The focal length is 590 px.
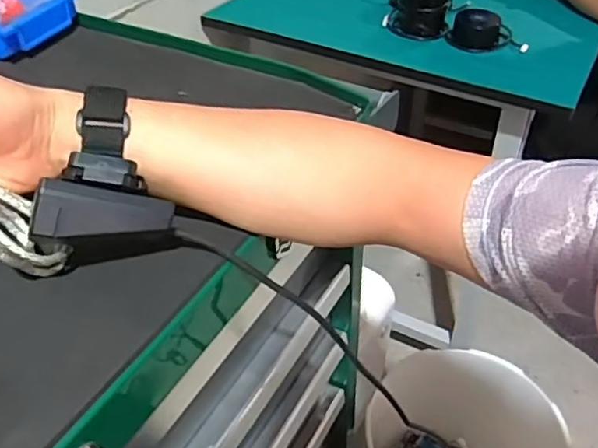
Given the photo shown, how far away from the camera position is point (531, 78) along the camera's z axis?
2.605ft

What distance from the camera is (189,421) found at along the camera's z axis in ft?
1.46

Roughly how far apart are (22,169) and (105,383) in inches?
5.06

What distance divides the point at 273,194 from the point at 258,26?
2.160 feet

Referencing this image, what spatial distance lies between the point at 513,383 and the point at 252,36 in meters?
0.72

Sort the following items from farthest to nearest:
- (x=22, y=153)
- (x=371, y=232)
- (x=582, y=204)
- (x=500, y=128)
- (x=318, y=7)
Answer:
(x=318, y=7)
(x=500, y=128)
(x=371, y=232)
(x=22, y=153)
(x=582, y=204)

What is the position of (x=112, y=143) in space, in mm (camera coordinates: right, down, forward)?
(-105, -46, 339)

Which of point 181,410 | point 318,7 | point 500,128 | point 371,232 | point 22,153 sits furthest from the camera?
point 318,7

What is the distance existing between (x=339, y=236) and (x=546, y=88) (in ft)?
1.76

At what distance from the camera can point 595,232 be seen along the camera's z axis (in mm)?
286

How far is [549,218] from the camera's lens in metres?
0.30

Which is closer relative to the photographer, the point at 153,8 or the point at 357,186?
the point at 357,186

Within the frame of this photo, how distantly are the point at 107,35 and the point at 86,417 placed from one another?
0.44 metres

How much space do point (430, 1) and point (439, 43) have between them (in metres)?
0.06

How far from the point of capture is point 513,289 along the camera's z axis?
32.6cm

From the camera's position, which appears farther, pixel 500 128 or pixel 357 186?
pixel 500 128

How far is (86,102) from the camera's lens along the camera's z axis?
1.121ft

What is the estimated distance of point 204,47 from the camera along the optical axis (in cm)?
56.8

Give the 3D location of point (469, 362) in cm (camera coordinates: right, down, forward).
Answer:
(29.0, 23.5, 98.4)

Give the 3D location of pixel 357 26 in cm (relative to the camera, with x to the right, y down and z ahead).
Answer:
(9.6, -32.2, 94.5)

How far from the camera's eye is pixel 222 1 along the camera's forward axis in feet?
3.30

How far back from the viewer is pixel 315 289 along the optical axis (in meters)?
0.55
